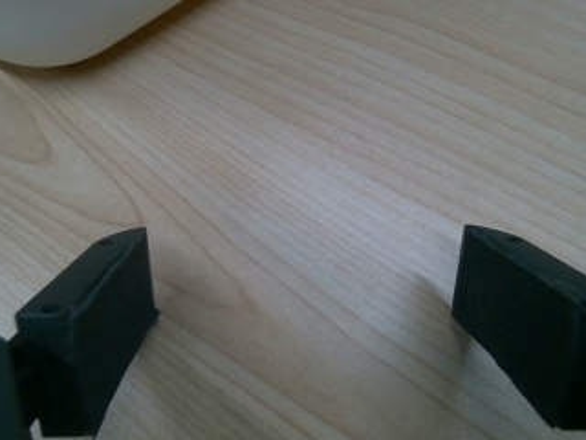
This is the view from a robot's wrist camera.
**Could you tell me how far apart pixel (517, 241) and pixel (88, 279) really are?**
Close to 8.2 cm.

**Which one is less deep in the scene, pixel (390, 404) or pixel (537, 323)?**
Pixel (537, 323), by the look of it.

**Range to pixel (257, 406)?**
It's 9.6 cm away.

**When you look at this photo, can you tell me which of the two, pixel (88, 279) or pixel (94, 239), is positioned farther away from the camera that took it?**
Probably pixel (94, 239).

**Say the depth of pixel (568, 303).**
Roughly 6.4 cm from the viewpoint.

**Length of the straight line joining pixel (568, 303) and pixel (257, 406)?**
About 6.9 cm.

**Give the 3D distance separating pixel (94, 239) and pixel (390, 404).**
Best guess: 9.2 cm.

